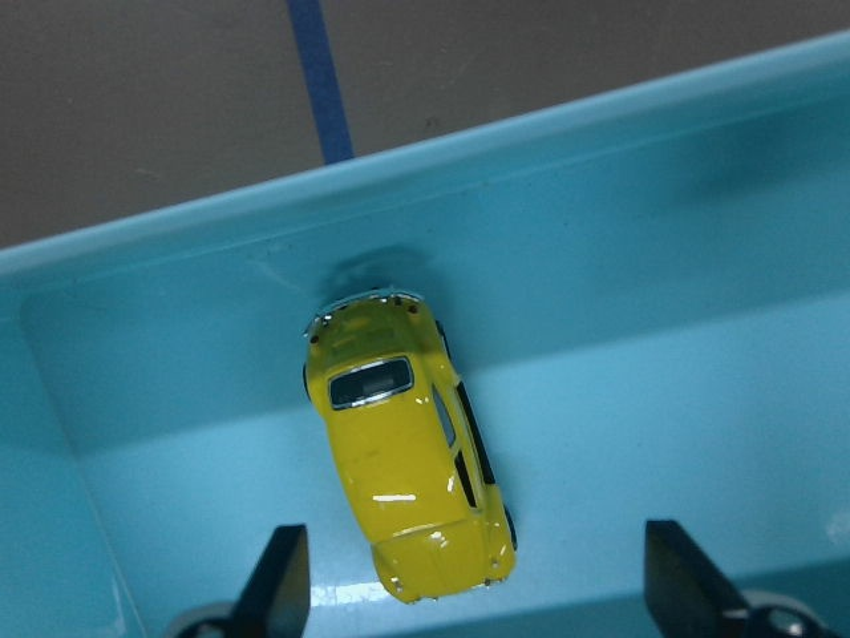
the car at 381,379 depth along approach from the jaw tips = 2.3 cm
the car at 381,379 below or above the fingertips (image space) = above
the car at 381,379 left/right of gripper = left
